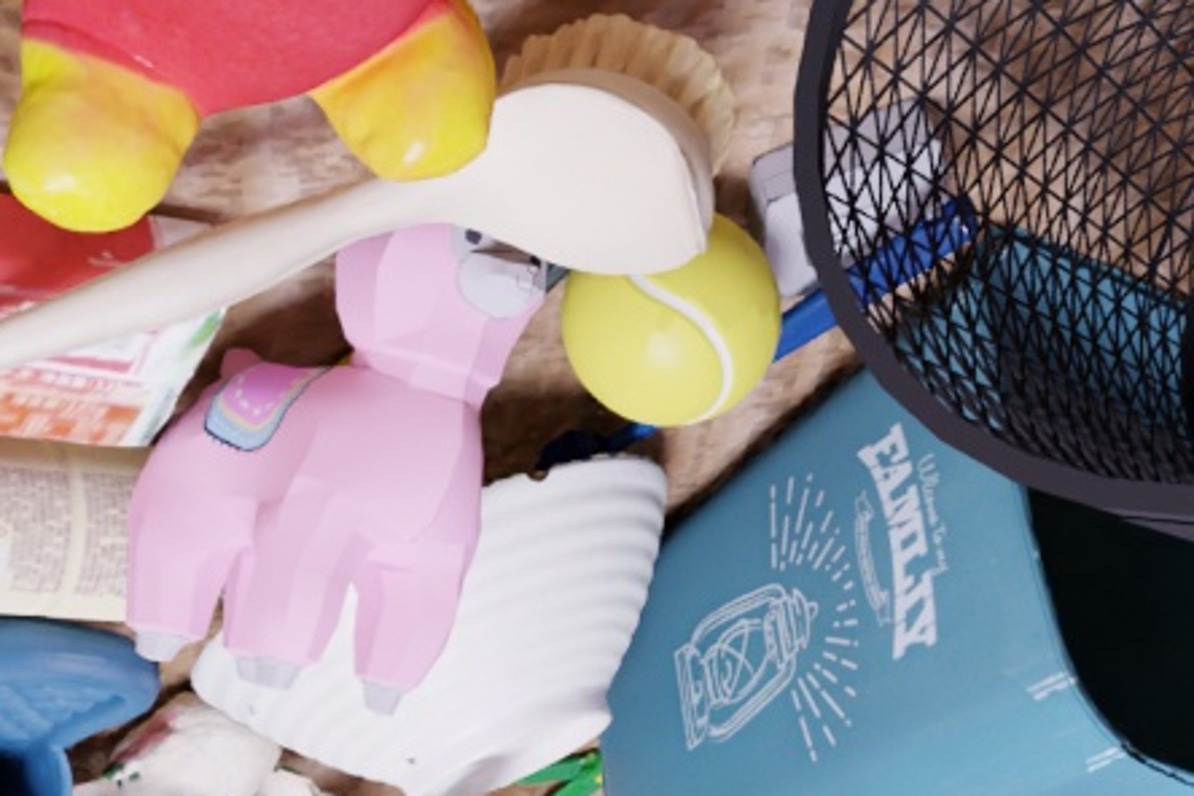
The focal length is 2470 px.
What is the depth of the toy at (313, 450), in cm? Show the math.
Endpoints: (391, 232), (266, 683)
True size ≈ 13.5 cm
Apparent size = √((391 − 266)² + (683 − 232)²) = 468 px
Distance = focal length × true size / apparent size = 2470 × 13.5 / 468 = 71.2 cm
